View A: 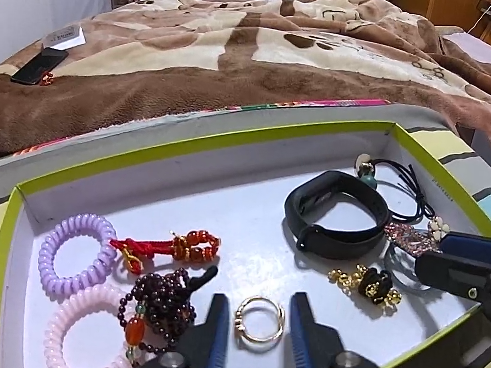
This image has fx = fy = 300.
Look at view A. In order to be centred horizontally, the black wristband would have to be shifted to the left.
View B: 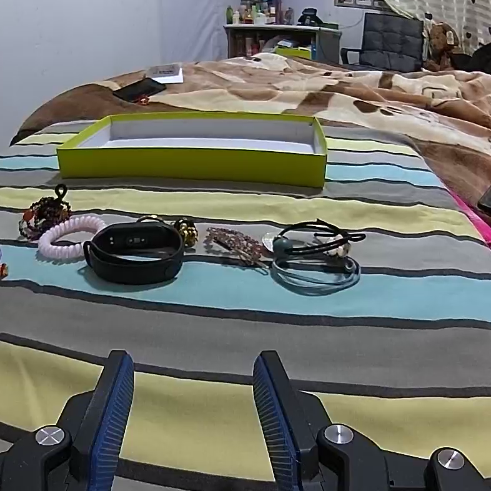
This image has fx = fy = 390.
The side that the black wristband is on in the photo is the left.
